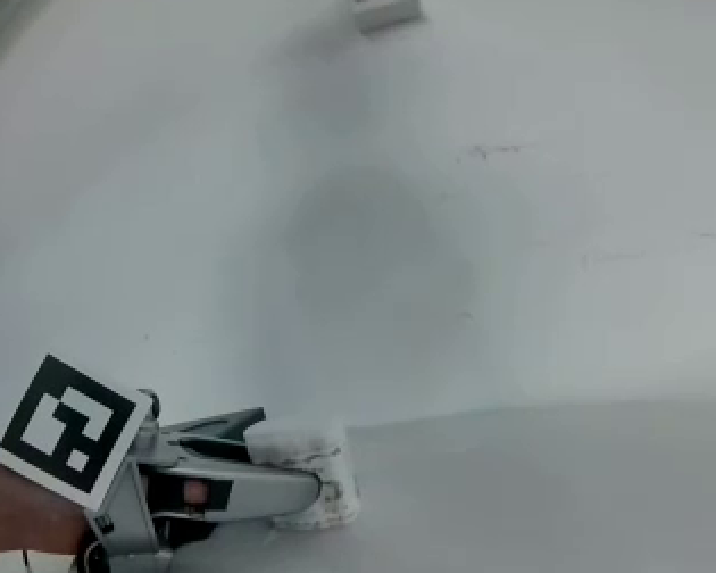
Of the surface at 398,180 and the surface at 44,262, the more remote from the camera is the surface at 44,262.
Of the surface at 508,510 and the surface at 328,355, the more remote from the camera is the surface at 328,355.
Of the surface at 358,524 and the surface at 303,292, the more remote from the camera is the surface at 303,292.
